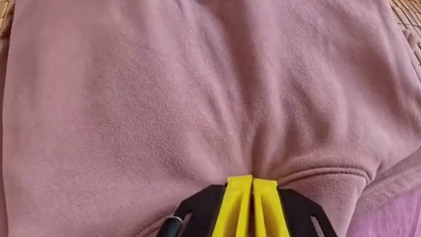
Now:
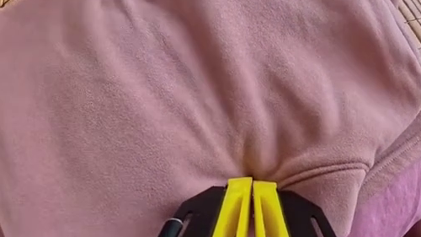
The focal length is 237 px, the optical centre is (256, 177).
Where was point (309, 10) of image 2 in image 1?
[334, 35]
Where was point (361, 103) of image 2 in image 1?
[369, 121]
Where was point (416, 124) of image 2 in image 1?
[419, 154]
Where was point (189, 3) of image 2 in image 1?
[233, 7]
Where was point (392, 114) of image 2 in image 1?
[397, 138]
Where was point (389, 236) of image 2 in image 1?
out of view
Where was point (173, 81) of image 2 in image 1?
[206, 63]
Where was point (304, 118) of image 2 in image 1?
[315, 122]
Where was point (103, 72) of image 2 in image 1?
[147, 41]
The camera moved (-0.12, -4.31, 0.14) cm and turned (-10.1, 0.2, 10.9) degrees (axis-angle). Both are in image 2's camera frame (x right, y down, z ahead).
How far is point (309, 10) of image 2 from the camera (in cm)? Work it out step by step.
In image 1: (334, 35)
Lens distortion: too large to triangulate
Depth ≈ 18.1 cm
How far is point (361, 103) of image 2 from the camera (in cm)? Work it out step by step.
In image 1: (369, 121)
Lens distortion: too large to triangulate
Depth ≈ 19.5 cm
